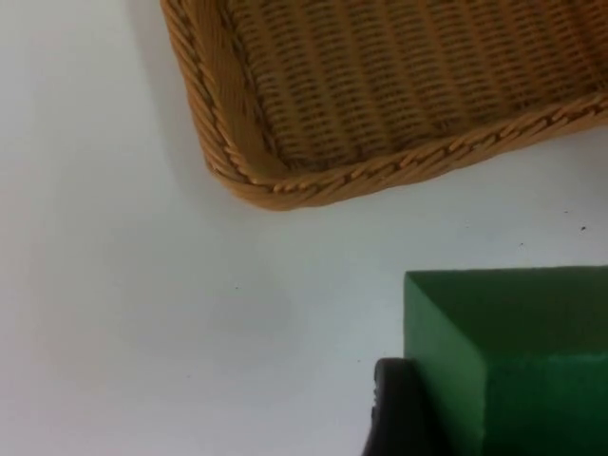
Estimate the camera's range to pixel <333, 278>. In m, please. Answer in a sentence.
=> Pixel <333, 278> sits 0.323m from the camera.
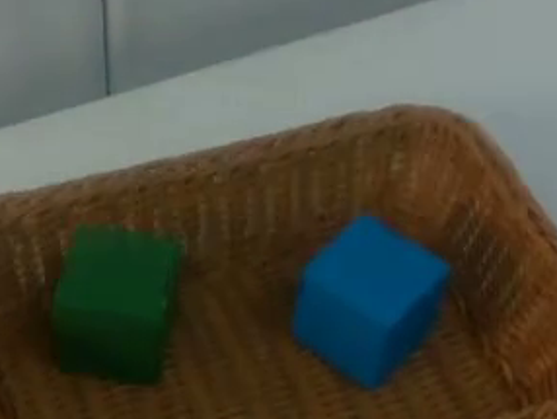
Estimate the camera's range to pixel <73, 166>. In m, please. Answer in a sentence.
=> Pixel <73, 166> sits 0.662m from the camera.
